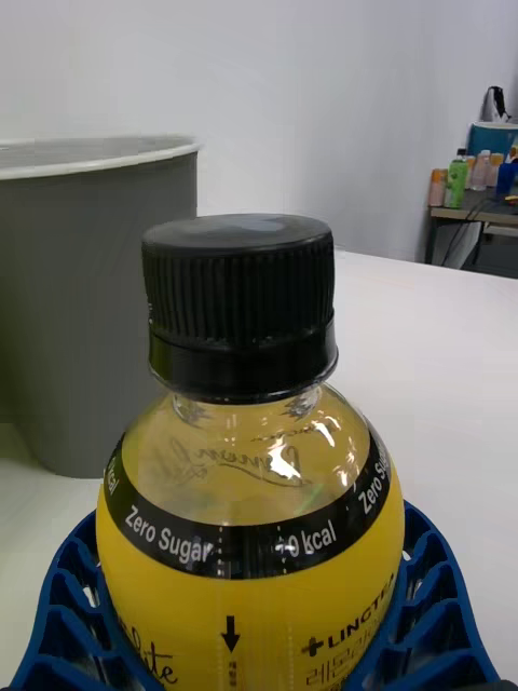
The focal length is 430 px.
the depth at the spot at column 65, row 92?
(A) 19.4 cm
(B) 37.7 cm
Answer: (B) 37.7 cm
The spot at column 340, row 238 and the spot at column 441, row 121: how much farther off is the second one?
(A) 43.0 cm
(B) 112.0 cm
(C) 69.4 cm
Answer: (A) 43.0 cm
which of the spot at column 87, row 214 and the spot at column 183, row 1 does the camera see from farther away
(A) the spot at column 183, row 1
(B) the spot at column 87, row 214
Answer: (A) the spot at column 183, row 1
